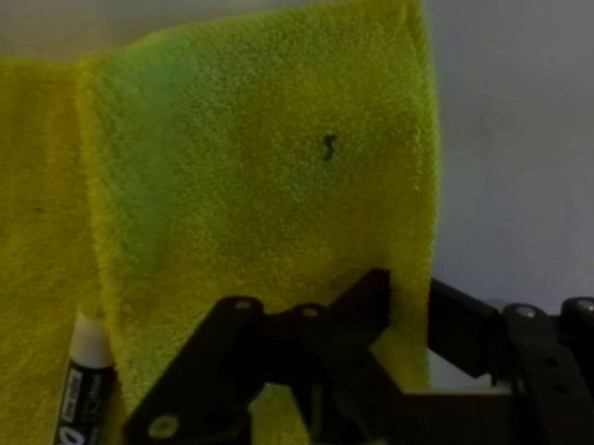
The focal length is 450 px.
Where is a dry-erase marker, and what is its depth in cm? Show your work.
Pixel: (90, 366)
Endpoints: (65, 377), (111, 386)
Span in pixels = √((111 − 65)² + (386 − 377)²) = 47 px
Real span ≈ 1.7 cm
Distance = focal length × real span / span in pixels = 450 × 1.7 / 47 = 16.3 cm
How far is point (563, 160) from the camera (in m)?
0.15
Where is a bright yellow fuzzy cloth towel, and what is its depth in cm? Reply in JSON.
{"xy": [239, 135], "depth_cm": 15.0}
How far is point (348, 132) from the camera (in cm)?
14.8
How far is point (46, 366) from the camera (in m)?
0.18
